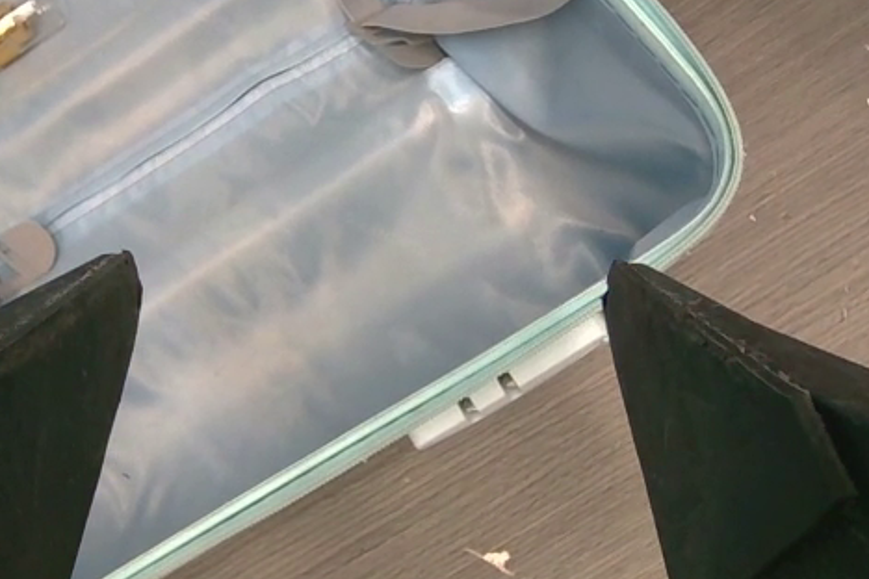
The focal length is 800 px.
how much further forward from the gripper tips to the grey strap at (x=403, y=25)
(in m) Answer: 0.244 meters
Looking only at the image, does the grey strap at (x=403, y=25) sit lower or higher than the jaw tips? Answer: higher
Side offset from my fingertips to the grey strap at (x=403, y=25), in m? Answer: 0.014 meters to the right
